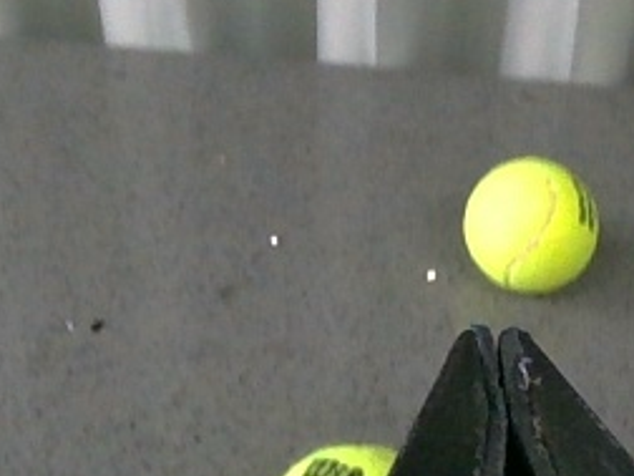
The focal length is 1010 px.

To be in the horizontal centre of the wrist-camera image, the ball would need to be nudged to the left.
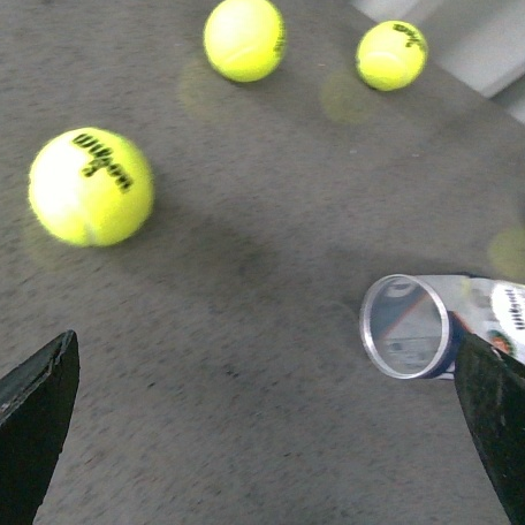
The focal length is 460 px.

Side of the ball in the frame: left.
